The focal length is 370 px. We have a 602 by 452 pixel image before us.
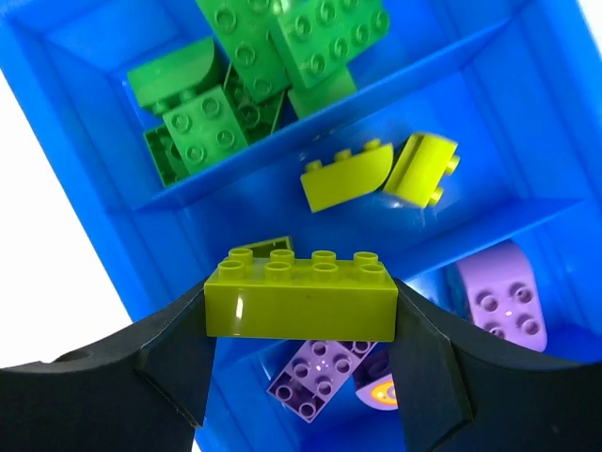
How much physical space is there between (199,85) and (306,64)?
0.058 metres

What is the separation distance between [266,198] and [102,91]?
0.098 m

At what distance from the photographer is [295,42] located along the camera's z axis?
157mm

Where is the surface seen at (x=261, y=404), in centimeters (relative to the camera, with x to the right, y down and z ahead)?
(-2.4, 9.2, 19.6)

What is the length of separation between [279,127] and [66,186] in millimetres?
105

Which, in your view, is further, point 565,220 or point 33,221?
point 33,221

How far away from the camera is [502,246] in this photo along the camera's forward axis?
0.594 feet

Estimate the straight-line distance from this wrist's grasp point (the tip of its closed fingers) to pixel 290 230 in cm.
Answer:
6.9

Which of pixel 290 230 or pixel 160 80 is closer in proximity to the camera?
pixel 160 80

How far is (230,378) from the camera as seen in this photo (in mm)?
79

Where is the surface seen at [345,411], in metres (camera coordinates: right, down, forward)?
(0.023, 0.109, 0.222)

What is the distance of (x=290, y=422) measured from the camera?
0.716ft

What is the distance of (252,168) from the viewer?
0.197 m

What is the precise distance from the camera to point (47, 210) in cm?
22.7

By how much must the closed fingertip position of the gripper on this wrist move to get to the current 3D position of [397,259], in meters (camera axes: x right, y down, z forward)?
(0.052, -0.006, 0.053)

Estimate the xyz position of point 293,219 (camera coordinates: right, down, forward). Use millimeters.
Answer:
(-9, -6, 213)

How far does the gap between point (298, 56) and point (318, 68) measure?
11mm

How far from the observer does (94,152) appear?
154 mm

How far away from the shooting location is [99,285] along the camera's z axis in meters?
0.230

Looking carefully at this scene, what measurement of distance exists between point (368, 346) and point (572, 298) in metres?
0.180

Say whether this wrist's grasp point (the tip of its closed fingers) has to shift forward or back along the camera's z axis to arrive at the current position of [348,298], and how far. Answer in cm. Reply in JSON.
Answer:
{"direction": "back", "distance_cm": 3.1}

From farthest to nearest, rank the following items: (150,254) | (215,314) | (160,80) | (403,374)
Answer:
1. (160,80)
2. (150,254)
3. (215,314)
4. (403,374)

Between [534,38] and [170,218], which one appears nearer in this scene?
[534,38]

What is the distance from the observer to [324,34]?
16.4 centimetres

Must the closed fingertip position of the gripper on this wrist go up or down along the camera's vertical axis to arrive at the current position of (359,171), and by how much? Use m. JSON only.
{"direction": "up", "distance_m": 0.050}

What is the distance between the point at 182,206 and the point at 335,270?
0.382ft

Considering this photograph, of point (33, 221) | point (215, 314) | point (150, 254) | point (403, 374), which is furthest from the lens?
point (33, 221)
